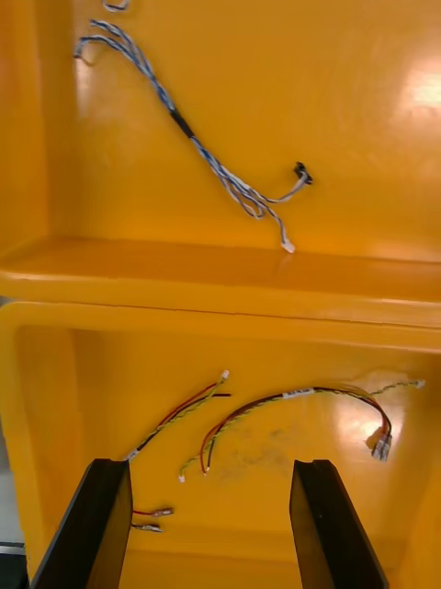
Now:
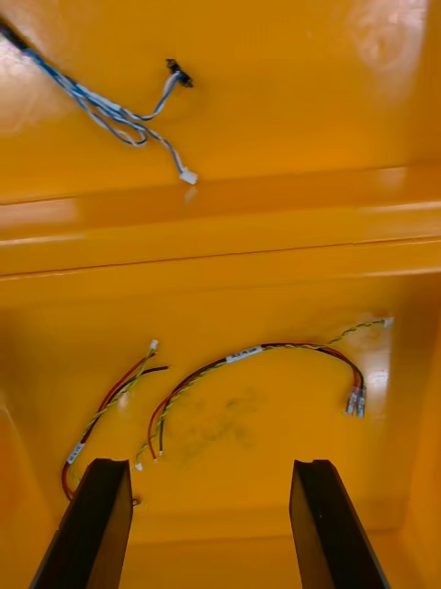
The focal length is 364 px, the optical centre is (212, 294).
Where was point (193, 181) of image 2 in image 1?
[291, 251]
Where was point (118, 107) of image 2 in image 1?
[248, 187]
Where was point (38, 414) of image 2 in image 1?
[105, 419]
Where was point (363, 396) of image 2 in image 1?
[388, 443]
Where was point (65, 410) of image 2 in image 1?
[131, 419]
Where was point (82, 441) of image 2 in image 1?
[138, 448]
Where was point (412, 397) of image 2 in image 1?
[429, 450]
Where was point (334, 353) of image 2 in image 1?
[373, 403]
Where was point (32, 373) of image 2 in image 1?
[112, 382]
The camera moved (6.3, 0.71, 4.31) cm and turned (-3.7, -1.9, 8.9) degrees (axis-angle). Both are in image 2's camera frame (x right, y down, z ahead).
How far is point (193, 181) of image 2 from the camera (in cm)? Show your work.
Same point in image 1: (291, 251)
Lens distortion: small
Corrected for the turn = (291, 251) rotated by (3.7, 1.9, -8.9) degrees = (295, 214)
Disparity in x = 295 - 193 = 102 px
Pixels from centre = 295 - 212 = 83 px
Depth = (focal length × move right - pixels from centre × move ahead) / disparity = (364 × 6.3 - 83 × 4.31) / 102 = (2293.2 - 357.73) / 102 = 1935.47 / 102 = 19.0 cm
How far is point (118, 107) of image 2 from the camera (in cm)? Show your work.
Same point in image 1: (248, 187)
Lens distortion: small
Corrected for the turn = (248, 187) rotated by (3.7, 1.9, -8.9) degrees = (242, 155)
Disparity in x = 242 - 118 = 124 px
Pixels from centre = 242 - 212 = 30 px
Depth = (focal length × move right - pixels from centre × move ahead) / disparity = (364 × 6.3 - 30 × 4.31) / 124 = (2293.2 - 129.3) / 124 = 2163.9 / 124 = 17.5 cm
